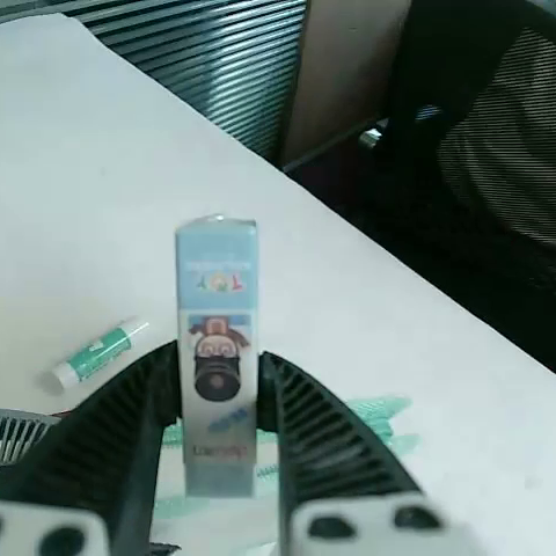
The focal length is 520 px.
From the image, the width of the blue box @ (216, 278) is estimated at 2 cm.
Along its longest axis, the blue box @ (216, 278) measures 7 cm.
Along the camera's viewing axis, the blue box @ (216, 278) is 12 cm out.
